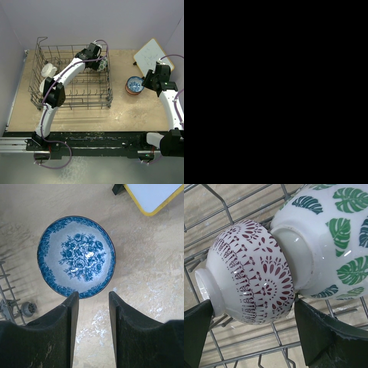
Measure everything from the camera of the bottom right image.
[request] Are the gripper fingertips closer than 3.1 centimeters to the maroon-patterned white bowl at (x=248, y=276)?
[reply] nope
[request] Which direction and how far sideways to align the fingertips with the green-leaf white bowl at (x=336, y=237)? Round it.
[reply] 6 centimeters right
